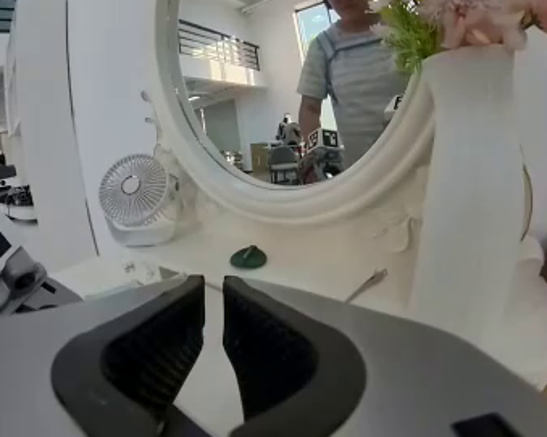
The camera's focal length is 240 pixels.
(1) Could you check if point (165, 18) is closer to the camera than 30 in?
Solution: Yes
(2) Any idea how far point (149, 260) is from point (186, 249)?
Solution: 2.8 in or so.
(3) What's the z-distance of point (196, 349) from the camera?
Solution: Around 4.1 in.
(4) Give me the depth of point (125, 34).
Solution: About 19.1 in from the camera.
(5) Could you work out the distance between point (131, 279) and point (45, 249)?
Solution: Around 32.1 in, point to point.
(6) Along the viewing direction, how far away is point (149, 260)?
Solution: 16.0 in from the camera.
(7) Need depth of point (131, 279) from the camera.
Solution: Close to 19.0 in.
